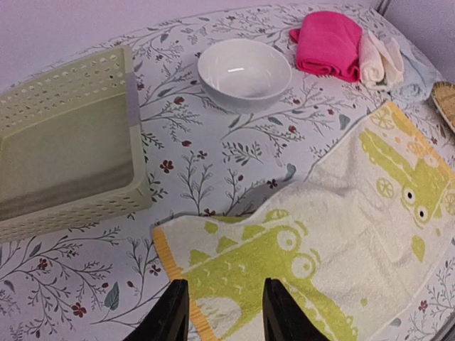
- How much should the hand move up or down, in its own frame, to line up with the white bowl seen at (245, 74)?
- Up by 65 mm.
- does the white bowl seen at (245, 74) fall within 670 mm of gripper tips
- Yes.
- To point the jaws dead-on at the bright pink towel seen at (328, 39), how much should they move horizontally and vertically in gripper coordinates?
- Right by 178 mm, then up by 135 mm.
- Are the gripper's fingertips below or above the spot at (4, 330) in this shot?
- Above.
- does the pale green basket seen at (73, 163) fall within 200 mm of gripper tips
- No.
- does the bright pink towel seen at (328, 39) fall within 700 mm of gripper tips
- Yes.
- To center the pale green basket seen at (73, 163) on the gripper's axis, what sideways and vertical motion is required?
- Left by 207 mm, then down by 30 mm.
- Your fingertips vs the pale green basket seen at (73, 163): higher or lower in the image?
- Lower.
